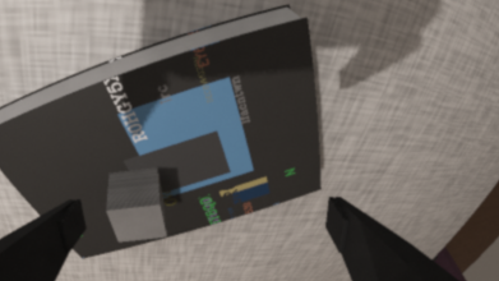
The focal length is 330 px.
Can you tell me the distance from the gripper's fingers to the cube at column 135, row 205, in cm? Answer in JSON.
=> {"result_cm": 7.0}
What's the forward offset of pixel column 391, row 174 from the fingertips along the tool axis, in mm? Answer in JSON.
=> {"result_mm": 180}
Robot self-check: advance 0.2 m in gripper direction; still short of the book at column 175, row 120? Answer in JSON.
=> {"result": false}
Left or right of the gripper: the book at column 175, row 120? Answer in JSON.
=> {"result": "left"}
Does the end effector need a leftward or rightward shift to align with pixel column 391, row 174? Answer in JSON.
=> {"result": "right"}
